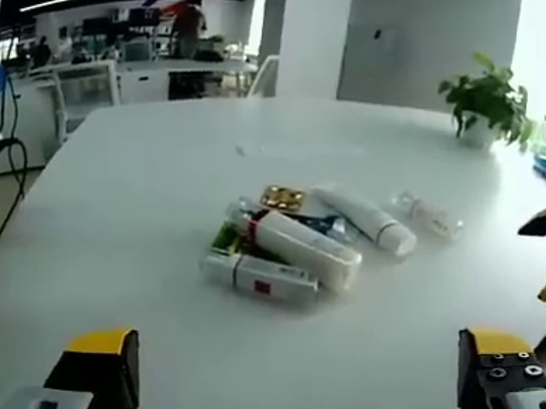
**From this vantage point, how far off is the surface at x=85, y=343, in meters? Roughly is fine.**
0.08 m.

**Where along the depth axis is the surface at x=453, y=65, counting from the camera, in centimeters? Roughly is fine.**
221 cm.

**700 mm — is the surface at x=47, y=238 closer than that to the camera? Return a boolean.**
True

